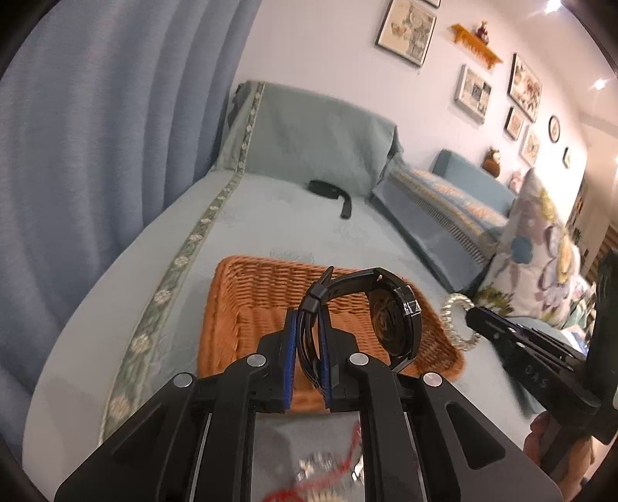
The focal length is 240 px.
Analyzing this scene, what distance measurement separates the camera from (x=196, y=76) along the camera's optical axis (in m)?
0.493

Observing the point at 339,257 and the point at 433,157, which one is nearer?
the point at 339,257

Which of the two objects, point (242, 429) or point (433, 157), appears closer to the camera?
point (242, 429)

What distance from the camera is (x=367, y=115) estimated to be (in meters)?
0.989

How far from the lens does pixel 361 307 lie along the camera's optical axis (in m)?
0.343

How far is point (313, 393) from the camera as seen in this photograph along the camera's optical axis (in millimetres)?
165

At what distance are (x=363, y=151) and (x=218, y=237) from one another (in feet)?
2.845

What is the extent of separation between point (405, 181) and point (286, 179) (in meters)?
0.525

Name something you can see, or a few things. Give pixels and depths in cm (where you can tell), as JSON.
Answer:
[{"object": "striped bolster", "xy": [443, 208], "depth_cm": 67.4}, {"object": "black wristwatch", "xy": [393, 313], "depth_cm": 12.7}, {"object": "bracelet", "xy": [457, 316]}, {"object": "orange wicker basket", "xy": [251, 304], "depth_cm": 30.1}]

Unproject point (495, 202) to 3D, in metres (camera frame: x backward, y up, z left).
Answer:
(-1.285, 0.375, -1.335)

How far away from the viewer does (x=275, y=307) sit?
310mm

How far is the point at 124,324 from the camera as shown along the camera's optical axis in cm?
22.1

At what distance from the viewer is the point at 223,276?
251 mm

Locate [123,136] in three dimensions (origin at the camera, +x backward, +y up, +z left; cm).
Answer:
(-32.0, 23.6, 37.1)

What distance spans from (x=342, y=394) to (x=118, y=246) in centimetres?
59.5

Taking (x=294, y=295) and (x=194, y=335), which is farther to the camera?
(x=294, y=295)

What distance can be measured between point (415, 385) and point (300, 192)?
2.903 ft

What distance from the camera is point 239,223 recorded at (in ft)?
1.718
